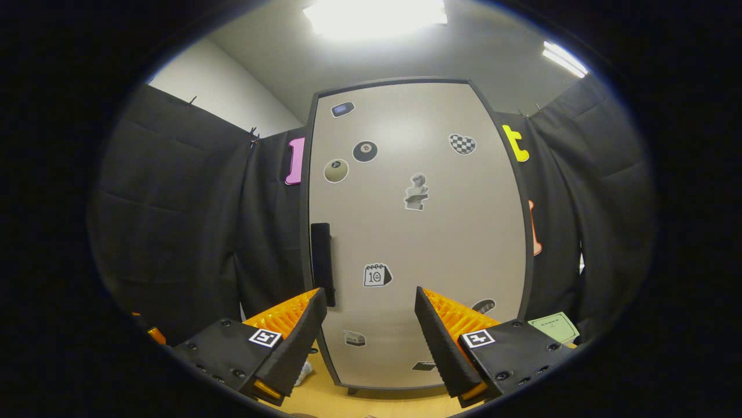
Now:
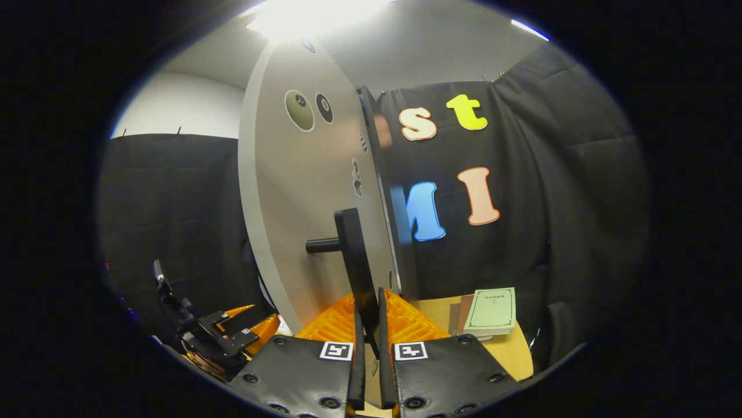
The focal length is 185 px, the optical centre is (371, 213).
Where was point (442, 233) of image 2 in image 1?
hidden
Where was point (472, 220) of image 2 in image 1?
hidden
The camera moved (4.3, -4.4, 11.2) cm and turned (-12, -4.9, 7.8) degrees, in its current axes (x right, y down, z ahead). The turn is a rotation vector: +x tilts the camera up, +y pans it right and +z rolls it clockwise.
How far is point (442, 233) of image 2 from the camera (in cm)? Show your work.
Same point in image 1: hidden, so can't triangulate
Depth ≈ 81.6 cm
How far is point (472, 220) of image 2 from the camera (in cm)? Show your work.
Same point in image 1: hidden, so can't triangulate
Depth ≈ 77.4 cm
